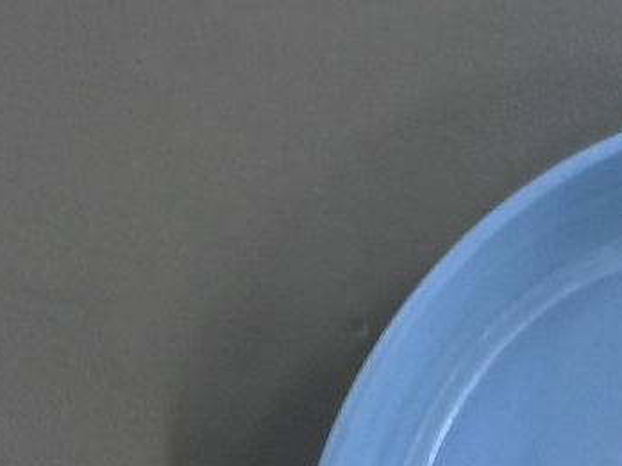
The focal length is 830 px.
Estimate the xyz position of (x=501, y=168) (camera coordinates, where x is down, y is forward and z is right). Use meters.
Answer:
(-0.013, 0.177, 0.040)

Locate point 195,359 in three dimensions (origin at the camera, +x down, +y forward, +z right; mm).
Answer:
(25, 162, -23)

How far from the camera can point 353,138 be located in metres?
0.17

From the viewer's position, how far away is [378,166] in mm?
171

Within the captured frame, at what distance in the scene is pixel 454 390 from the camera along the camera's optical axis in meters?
0.17

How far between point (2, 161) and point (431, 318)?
87mm

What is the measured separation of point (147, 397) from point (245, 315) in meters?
0.03

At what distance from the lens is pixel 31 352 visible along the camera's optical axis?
6.11 inches

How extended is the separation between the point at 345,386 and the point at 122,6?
3.45 inches

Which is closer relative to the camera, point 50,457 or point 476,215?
point 50,457

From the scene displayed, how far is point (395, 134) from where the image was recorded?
0.17 meters

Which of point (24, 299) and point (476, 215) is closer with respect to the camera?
point (24, 299)

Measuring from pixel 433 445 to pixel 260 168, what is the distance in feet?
0.21

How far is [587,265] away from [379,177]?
0.04 meters

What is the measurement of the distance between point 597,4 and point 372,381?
0.310 feet

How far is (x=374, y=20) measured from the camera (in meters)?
0.17

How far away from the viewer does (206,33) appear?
16.4 centimetres

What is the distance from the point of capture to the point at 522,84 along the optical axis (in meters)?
0.18

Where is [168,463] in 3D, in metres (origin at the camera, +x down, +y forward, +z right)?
(0.045, 0.160, -0.028)

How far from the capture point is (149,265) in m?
0.16
